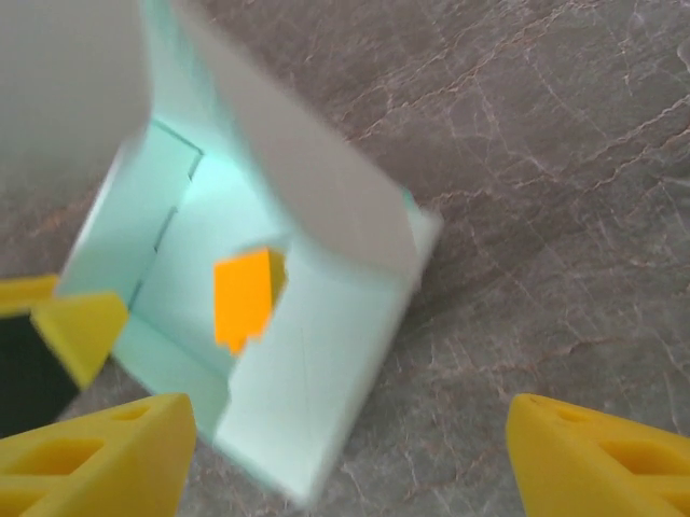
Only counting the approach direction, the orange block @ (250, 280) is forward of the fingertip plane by 0.094 metres.
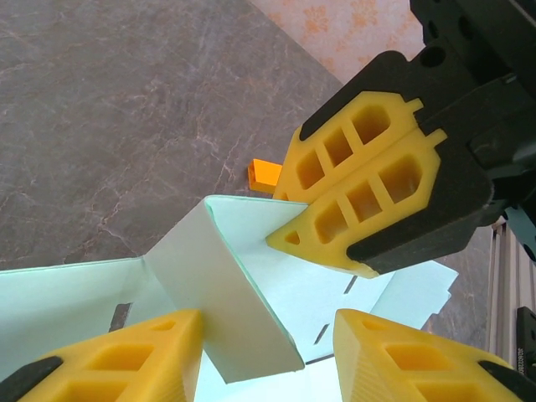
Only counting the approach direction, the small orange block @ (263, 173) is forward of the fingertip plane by 0.260 metres.
